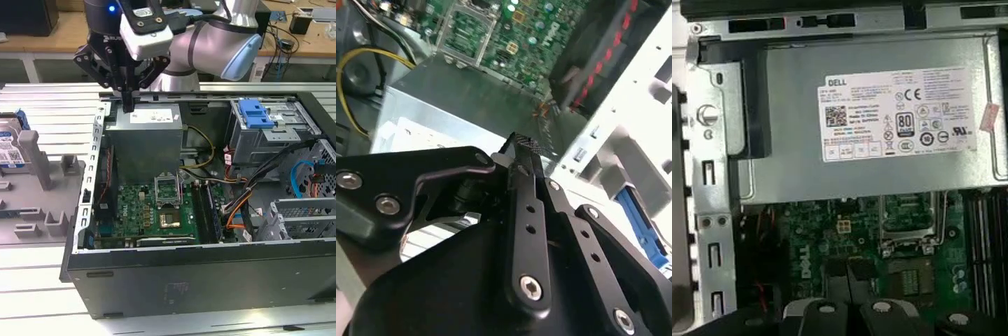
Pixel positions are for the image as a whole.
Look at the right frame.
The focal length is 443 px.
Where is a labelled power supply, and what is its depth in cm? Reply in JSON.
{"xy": [866, 116], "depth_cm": 22.1}
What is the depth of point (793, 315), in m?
0.117
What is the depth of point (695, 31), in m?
0.210
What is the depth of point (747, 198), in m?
0.217
